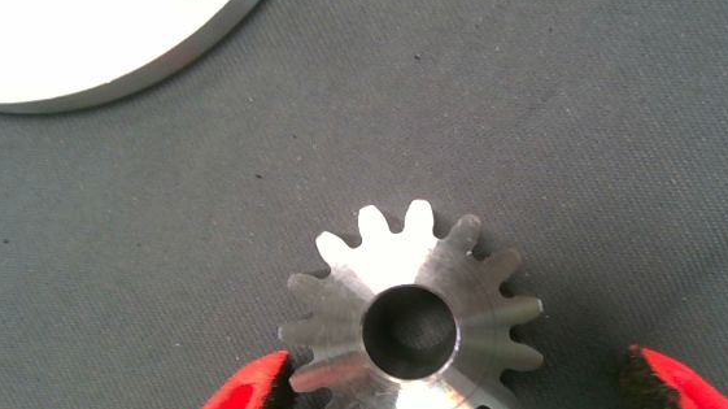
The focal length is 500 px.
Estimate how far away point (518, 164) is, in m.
0.097
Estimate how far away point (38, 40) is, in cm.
9.7
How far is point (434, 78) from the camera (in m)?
0.097
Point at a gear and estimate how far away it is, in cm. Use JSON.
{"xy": [415, 404], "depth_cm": 8.7}
